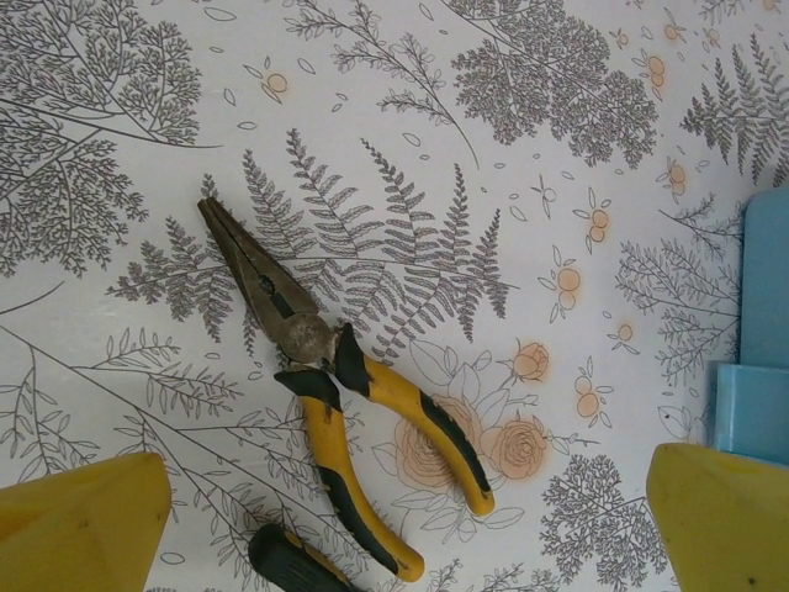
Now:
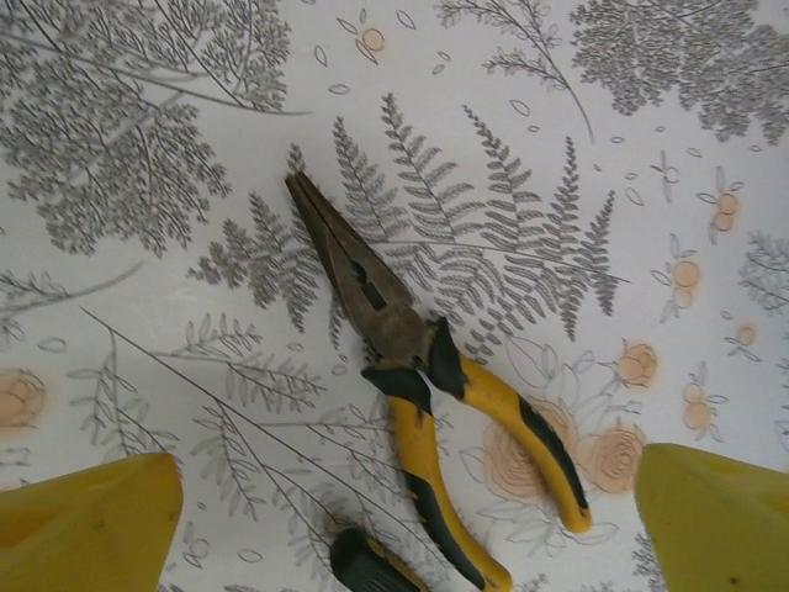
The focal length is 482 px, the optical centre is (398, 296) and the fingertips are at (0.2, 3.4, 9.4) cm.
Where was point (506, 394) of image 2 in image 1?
[407, 389]
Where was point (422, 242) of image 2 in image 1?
[327, 258]
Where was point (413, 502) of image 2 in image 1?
[328, 495]
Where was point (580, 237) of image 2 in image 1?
[471, 250]
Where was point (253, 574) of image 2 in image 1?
[176, 575]
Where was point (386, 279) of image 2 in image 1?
[292, 290]
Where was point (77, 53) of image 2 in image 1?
out of view
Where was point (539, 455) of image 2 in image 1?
[443, 446]
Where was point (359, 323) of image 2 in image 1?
[270, 331]
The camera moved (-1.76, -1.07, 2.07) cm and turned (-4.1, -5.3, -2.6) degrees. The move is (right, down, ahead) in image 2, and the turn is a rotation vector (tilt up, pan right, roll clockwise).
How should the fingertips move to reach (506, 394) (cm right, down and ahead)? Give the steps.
Same point in image 1: (407, 389)
Lens distortion: small
Without the rotation = (407, 389) rotated by (4.1, 5.3, 2.6) degrees = (448, 355)
Disparity in x = 448 − 506 = -58 px
Pixels from centre = 448 − 398 = 50 px
Depth = (focal length × move right − pixels from centre × move ahead) ÷ disparity = (482 × (-1.76) − 50 × 2.07) ÷ (-58) = (-848.32 − 103.5) ÷ (-58) = -951.82 ÷ (-58) = 16.4 cm
Right of the camera = (x − centre x) × depth ÷ focal length = (506 − 398) × 16.4 ÷ 482 = 3.7 cm
Down from the camera = (y − centre y) × depth ÷ focal length = (394 − 296) × 16.4 ÷ 482 = 3.3 cm
From the fingertips = (right, down, depth) − fingertips = (3.7, 3.3, 16.4) − (0.2, 3.4, 9.4) = (3.5, -0.1, 7.0) cm
Between the fingers? no
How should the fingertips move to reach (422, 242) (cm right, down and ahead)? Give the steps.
Same point in image 1: (327, 258)
Lens distortion: small
Without the rotation = (327, 258) rotated by (4.1, 5.3, 2.6) degrees = (374, 221)
Disparity in x = 374 − 422 = -48 px
Pixels from centre = 374 − 398 = -24 px
Depth = (focal length × move right − pixels from centre × move ahead) ÷ disparity = (482 × (-1.76) − (-24) × 2.07) ÷ (-48) = (-848.32 − (-49.68)) ÷ (-48) = -798.64 ÷ (-48) = 16.6 cm
Right of the camera = (x − centre x) × depth ÷ focal length = (422 − 398) × 16.6 ÷ 482 = 0.8 cm
Down from the camera = (y − centre y) × depth ÷ focal length = (242 − 296) × 16.6 ÷ 482 = -1.9 cm
From the fingertips = (right, down, depth) − fingertips = (0.8, -1.9, 16.6) − (0.2, 3.4, 9.4) = (0.6, -5.3, 7.2) cm
Between the fingers? no
